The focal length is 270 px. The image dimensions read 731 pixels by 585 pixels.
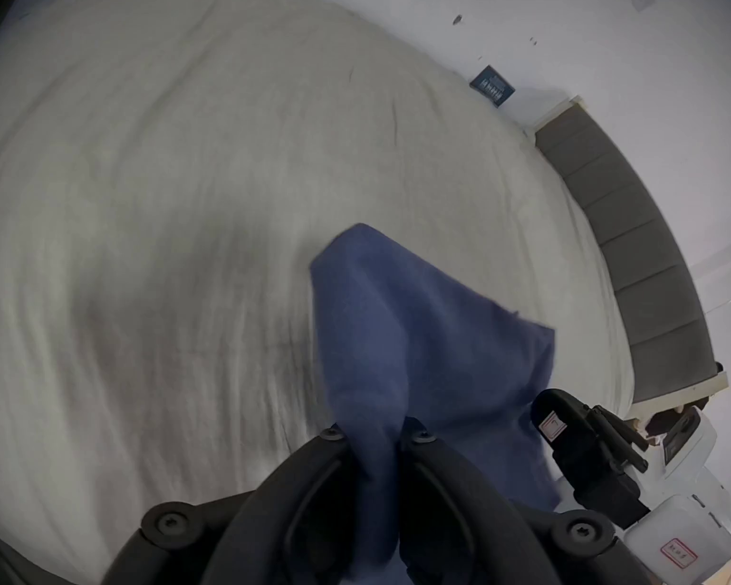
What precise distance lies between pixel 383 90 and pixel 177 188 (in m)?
0.30

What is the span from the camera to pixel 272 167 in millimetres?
168

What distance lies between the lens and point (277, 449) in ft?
0.38

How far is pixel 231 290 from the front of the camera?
0.427 ft

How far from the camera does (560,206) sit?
1.936 feet

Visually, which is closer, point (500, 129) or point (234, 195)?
point (234, 195)

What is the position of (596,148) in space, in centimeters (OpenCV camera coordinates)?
(82.2, -53.8, 64.3)

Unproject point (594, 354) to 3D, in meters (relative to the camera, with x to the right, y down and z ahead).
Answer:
(0.448, 0.121, 0.395)

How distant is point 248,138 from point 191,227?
0.08m

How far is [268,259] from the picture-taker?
147 millimetres

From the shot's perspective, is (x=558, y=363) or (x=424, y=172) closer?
(x=424, y=172)

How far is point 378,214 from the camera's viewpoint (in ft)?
0.68

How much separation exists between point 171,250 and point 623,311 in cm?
92.9

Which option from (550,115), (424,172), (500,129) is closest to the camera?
(424,172)

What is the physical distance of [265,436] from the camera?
114mm

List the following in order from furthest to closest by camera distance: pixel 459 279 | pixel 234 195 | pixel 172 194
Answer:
pixel 459 279 > pixel 234 195 > pixel 172 194

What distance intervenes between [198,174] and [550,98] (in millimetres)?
1369

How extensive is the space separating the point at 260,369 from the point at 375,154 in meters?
0.21

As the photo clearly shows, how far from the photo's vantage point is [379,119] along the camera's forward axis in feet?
0.85

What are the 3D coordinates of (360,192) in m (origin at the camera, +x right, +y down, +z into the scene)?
(-0.004, -0.079, 0.205)

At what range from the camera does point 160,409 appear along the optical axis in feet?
0.30

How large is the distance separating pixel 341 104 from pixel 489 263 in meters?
0.23

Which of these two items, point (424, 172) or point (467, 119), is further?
point (467, 119)
